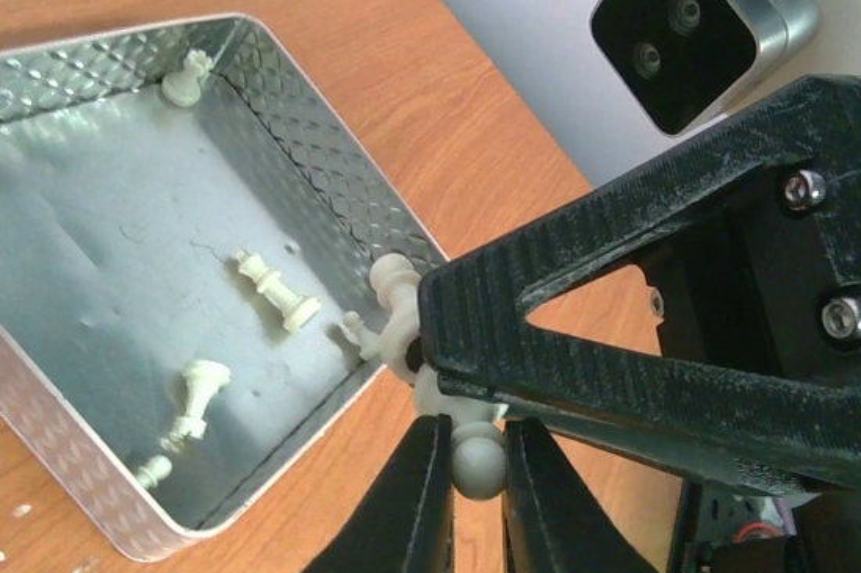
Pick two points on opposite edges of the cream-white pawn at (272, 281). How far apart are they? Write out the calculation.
Physical size ≈ 4.5 cm
Edge pixels: (242, 249), (307, 320)
Size in pixels = √((307 − 242)² + (320 − 249)²) = 96 px
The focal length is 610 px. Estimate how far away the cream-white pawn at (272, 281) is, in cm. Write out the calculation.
Distance from the camera = focal length × physical size ÷ size in pixels = 610 × 4.5 ÷ 96 = 28.6 cm
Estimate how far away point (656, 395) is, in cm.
8.6
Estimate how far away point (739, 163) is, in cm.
9.7
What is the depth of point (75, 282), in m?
0.231
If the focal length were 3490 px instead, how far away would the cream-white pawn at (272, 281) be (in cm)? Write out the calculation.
Distance from the camera = focal length × physical size ÷ size in pixels = 3490 × 4.5 ÷ 96 = 163.6 cm
